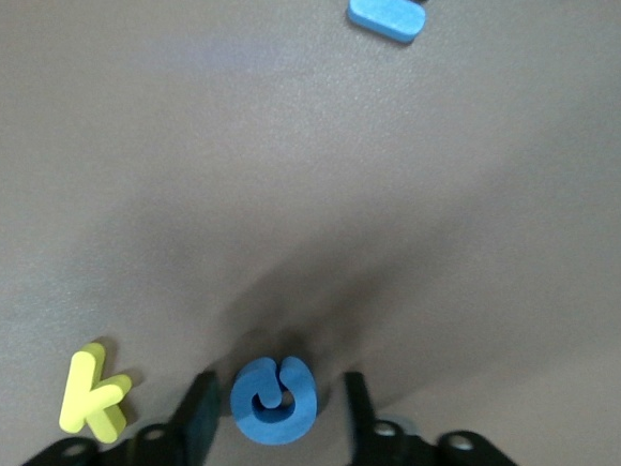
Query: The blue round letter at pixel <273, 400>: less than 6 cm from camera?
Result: No
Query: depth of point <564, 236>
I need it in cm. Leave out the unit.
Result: 14.4
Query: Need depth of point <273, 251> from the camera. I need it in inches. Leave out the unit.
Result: 5.7
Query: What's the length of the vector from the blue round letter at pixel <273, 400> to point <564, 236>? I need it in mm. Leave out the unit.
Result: 118
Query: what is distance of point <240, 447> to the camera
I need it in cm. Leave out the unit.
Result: 15.8
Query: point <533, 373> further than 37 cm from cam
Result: No
